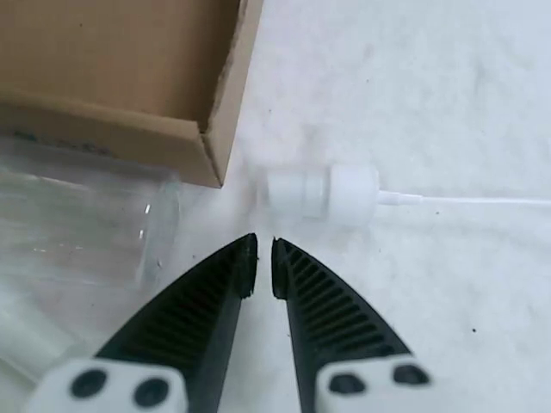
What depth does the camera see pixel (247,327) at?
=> approximately 5.8 inches
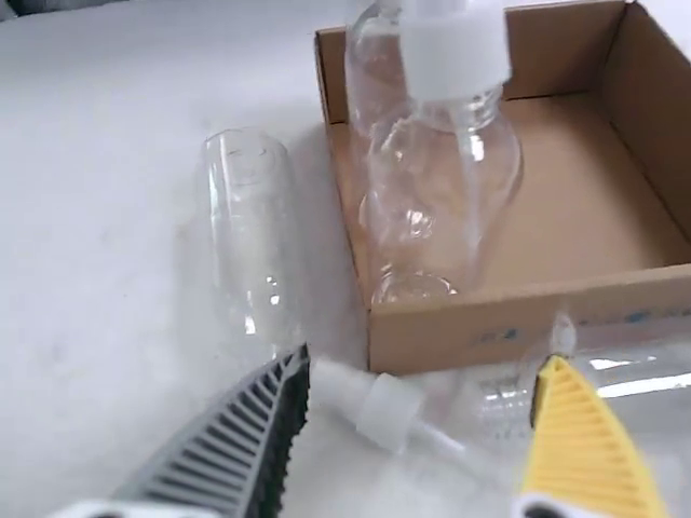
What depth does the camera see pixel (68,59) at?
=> approximately 11.6 inches
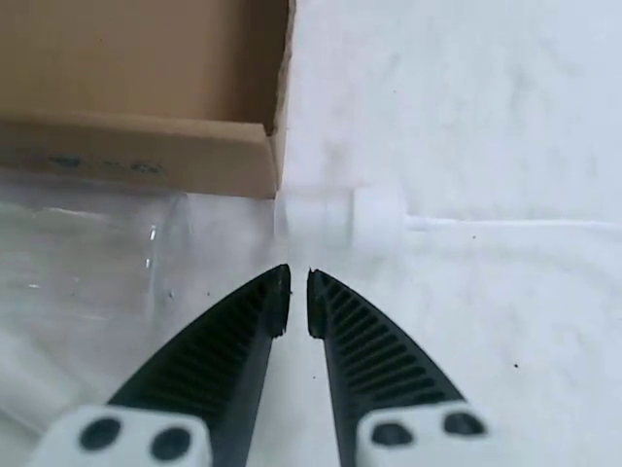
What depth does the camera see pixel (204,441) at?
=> approximately 2.8 inches
